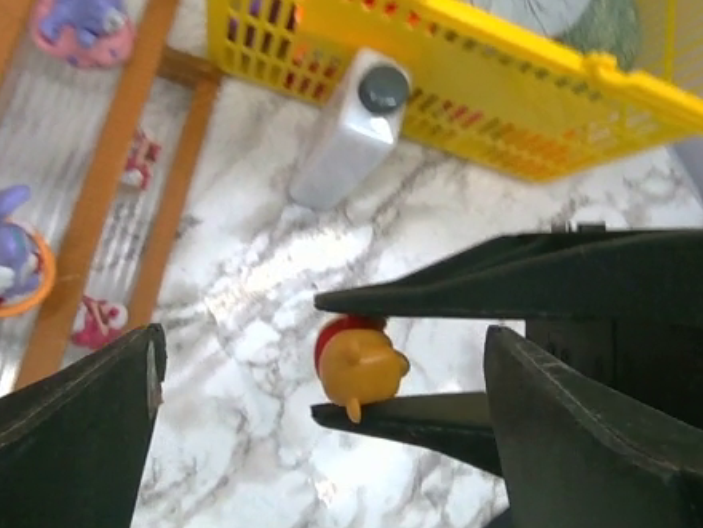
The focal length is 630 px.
Prompt: Find the left/right offset of the orange figurine located at 361,368 relative to the tips of the gripper. (Unit: inches)
Response: Roughly 0.4 in right.

Prompt: Please say if the small white bottle located at 361,117 is on the left or right of the tool.
Response: The small white bottle located at 361,117? right.

Prompt: How far in the gripper's pointing direction does the yellow basket located at 507,100 lie beyond the fingertips, in inches?
Response: Close to 14.0 in.

Prompt: I need to center on the yellow basket located at 507,100. Shift left or right?
Response: Hmm, right.

Prompt: Forward distance along the gripper's axis, fingertips to the small white bottle located at 361,117, in inches?
Response: Something like 11.2 in.

Prompt: how far ahead along the gripper direction is the orange figurine located at 361,368
(Unit: inches)
Response: 0.4 in forward.

